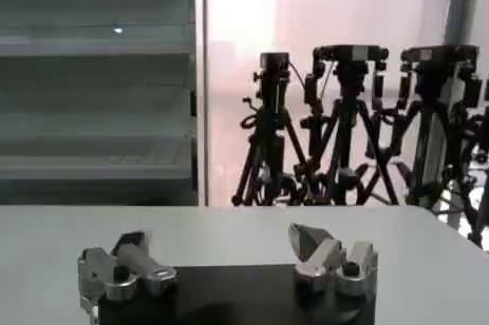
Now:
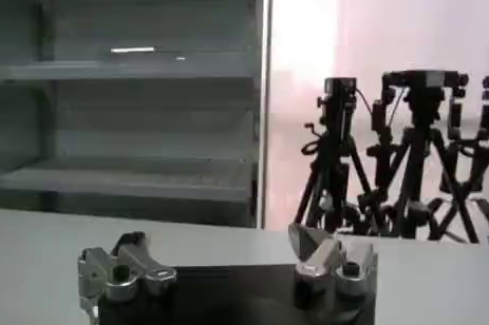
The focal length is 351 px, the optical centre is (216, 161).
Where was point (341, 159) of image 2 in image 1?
[277, 132]
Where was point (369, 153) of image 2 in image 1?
[302, 125]
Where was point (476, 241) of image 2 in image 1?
[396, 200]
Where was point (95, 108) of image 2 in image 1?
[22, 87]
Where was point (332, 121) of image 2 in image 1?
[267, 96]
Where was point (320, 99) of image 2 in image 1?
[256, 74]
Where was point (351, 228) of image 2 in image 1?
[288, 196]
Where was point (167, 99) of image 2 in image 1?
[101, 76]
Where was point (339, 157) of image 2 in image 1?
[275, 130]
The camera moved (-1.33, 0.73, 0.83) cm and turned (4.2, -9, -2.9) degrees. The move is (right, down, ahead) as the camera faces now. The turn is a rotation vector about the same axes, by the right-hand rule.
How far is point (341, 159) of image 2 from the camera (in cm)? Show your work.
Match in image 1: (277, 132)
Lens distortion: small
Without the rotation = (277, 132) rotated by (-4.2, 9, 2.9) degrees = (336, 162)
Disparity in x = 336 - 341 = -5 px, too small to triangulate
Estimated depth ≈ 100.3 cm
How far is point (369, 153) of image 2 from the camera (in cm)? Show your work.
Match in image 1: (302, 125)
Lens distortion: small
Without the rotation = (302, 125) rotated by (-4.2, 9, 2.9) degrees = (364, 156)
Disparity in x = 364 - 369 = -5 px, too small to triangulate
Estimated depth ≈ 105.4 cm
